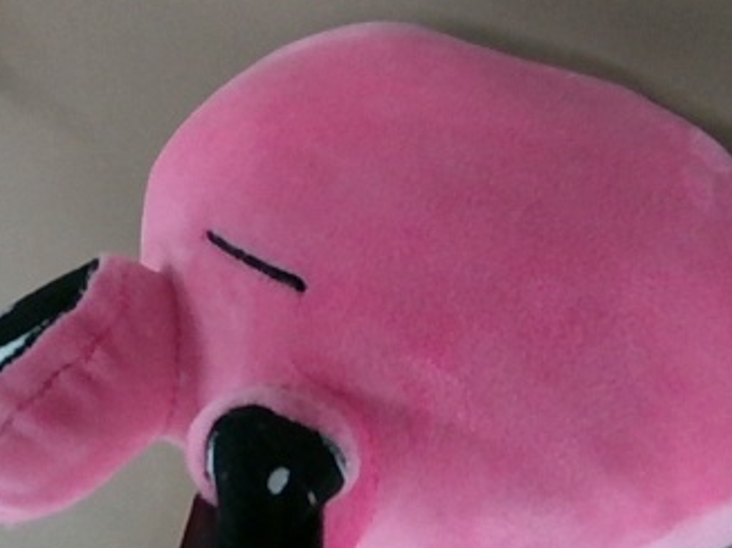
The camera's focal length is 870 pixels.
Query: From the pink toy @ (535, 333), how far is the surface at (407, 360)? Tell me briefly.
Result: Straight line: 2.7 cm.
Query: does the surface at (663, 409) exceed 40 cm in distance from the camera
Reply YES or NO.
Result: NO
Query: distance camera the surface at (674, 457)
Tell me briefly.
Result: About 18.1 cm.
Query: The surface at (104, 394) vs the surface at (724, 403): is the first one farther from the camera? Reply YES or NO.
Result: NO
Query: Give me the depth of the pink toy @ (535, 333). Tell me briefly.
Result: 17.5 cm, roughly.
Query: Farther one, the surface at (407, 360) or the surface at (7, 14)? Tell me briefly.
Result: the surface at (7, 14)
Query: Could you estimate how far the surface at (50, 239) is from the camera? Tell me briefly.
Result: It's roughly 44.1 cm from the lens.
